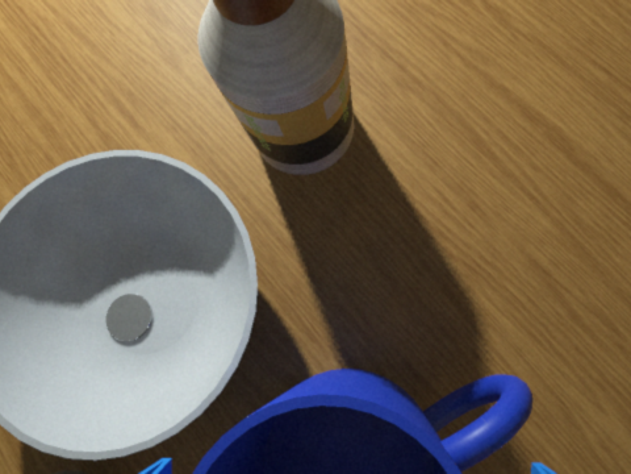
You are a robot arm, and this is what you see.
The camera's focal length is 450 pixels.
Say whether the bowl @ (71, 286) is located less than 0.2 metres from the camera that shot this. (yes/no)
No
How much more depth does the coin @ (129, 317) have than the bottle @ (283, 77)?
Approx. 0.073 metres
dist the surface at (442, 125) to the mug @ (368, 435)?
Approx. 0.165 metres
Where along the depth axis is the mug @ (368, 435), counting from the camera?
Approx. 0.212 metres
